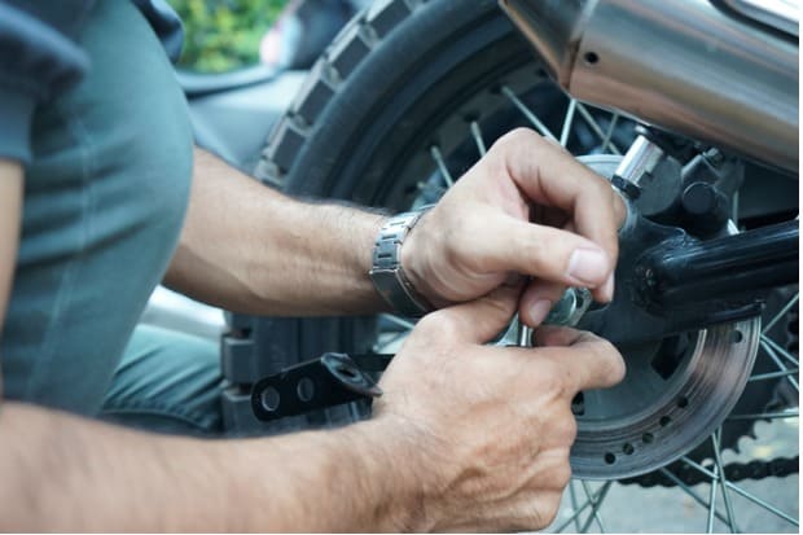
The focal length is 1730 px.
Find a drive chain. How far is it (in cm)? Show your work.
Pixel: (729, 472)
Edges: (621, 481), (798, 465)
Size in the image = √((798 - 621)² + (481 - 465)²) = 178 px
True size ≈ 15.1 cm
Depth = focal length × true size / size in the image = 1730 × 15.1 / 178 = 146.8 cm
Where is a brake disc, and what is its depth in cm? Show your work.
Pixel: (662, 394)
Edges: (615, 477), (703, 329)
Size in the image = √((703 - 615)² + (477 - 329)²) = 172 px
True size ≈ 12.7 cm
Depth = focal length × true size / size in the image = 1730 × 12.7 / 172 = 127.7 cm
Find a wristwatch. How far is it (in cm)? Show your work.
Pixel: (393, 266)
Edges: (394, 216), (400, 314)
Size in the image = √((400 - 394)² + (314 - 216)²) = 98 px
True size ≈ 6.8 cm
Depth = focal length × true size / size in the image = 1730 × 6.8 / 98 = 120.0 cm
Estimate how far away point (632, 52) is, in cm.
106.0
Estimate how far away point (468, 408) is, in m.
1.060
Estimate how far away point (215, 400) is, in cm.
157.6
